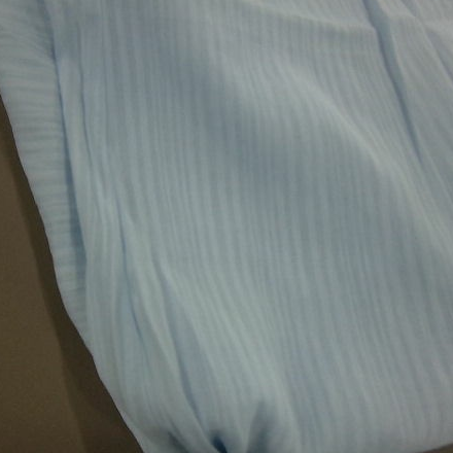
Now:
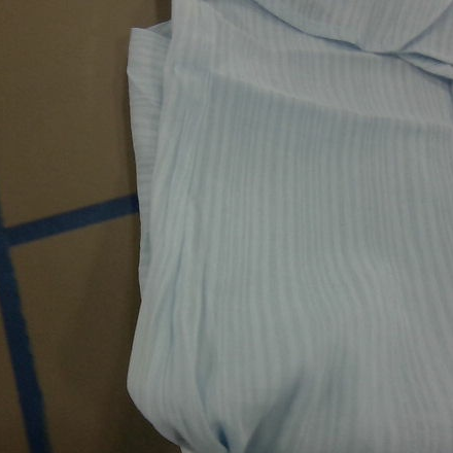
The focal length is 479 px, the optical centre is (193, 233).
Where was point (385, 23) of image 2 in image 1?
out of view
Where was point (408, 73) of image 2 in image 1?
out of view
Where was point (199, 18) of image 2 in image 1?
out of view
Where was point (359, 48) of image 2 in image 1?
out of view
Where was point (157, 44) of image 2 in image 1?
out of view
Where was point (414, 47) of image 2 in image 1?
out of view
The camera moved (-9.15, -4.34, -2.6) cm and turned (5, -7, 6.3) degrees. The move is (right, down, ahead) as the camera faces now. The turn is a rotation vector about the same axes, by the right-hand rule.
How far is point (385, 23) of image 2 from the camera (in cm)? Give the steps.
Match in image 1: out of view, so can't triangulate
Depth ≈ 27.4 cm
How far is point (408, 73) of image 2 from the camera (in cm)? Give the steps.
Match in image 1: out of view, so can't triangulate
Depth ≈ 27.4 cm
